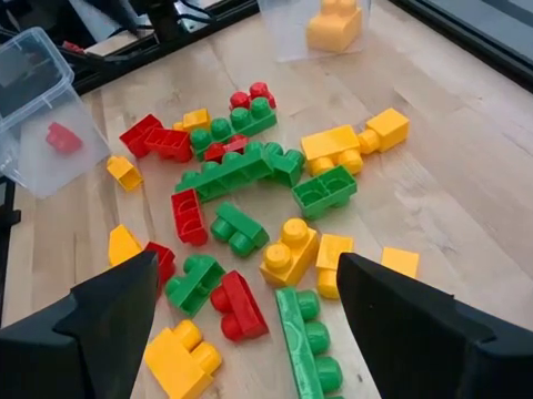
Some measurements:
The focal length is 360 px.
- Suppose the picture is spun 180°: on which side of the small yellow block at pixel (126, 173) does the green block at pixel (317, 370) land, left or right?
= left
- If the small yellow block at pixel (126, 173) were knocked directly away from the green block at pixel (317, 370), would it slide toward the left or right edge of the picture?
= left
- Adding atmospheric haze in post, where far objects fade toward gray, which of the small yellow block at pixel (126, 173) or the green block at pixel (317, 370) would fade more toward gray?
= the small yellow block
